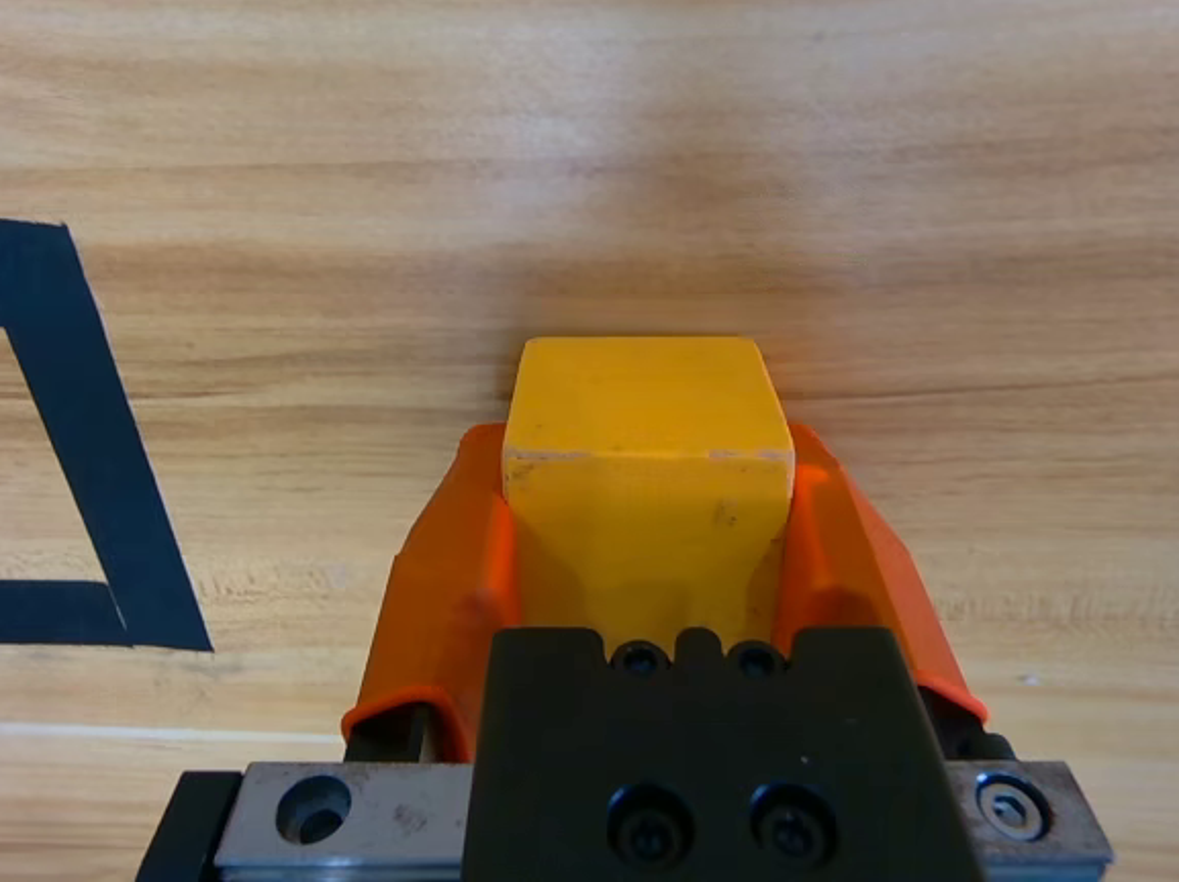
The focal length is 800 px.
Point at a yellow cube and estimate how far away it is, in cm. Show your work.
Pixel: (650, 448)
Opposite edges: (505, 495), (789, 495)
Size in pixels = 789 - 505 = 284 px
Physical size ≈ 4.0 cm
Depth = focal length * physical size / size in pixels = 800 * 4.0 / 284 = 11.3 cm
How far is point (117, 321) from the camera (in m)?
0.149
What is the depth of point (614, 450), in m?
0.112
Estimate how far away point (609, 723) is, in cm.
7.1
